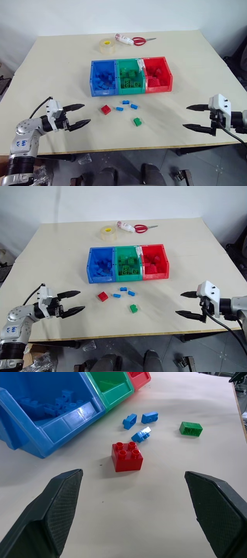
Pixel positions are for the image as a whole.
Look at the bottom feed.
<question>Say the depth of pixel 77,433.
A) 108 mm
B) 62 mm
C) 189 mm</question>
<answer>C) 189 mm</answer>
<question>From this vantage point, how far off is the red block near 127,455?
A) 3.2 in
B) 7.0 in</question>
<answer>B) 7.0 in</answer>
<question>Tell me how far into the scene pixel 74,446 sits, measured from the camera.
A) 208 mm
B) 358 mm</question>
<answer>A) 208 mm</answer>
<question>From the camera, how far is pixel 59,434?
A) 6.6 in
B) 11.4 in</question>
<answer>A) 6.6 in</answer>
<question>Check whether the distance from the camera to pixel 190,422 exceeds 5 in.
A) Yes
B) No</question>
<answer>A) Yes</answer>
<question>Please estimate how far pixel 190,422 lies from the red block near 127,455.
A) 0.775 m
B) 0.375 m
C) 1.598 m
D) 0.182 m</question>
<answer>D) 0.182 m</answer>
